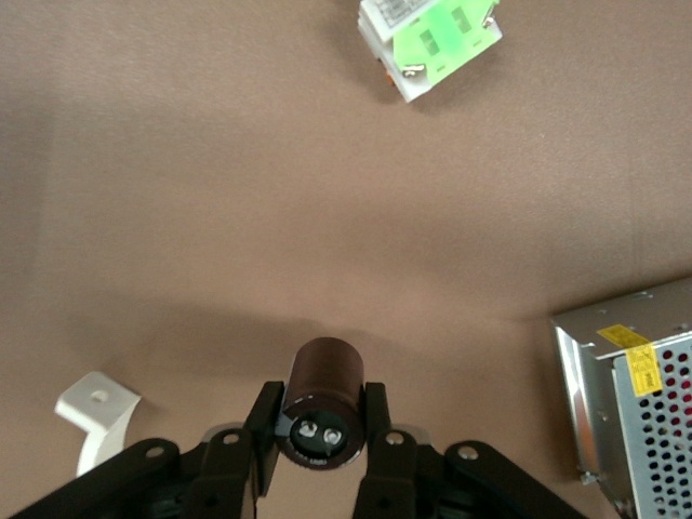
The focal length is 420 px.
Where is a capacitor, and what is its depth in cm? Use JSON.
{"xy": [325, 399], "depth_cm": 13.3}
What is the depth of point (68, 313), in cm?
18.8
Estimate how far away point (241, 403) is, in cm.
20.1
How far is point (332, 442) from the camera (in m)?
0.136
